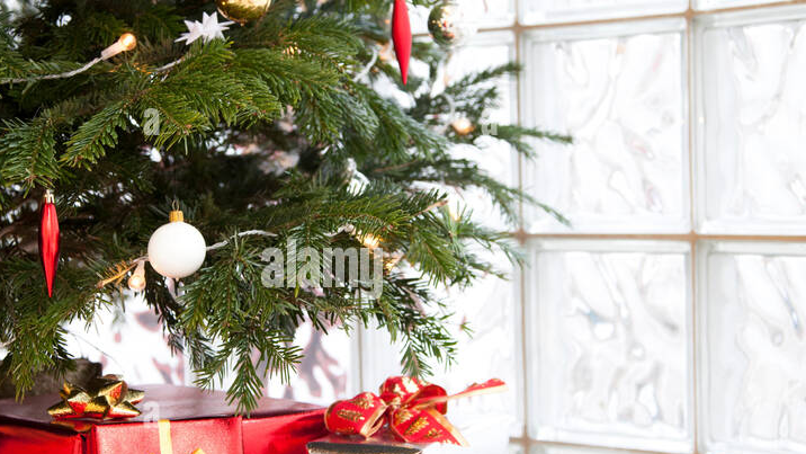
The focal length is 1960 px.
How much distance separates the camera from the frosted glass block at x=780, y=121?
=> I'd say 1.83 metres.
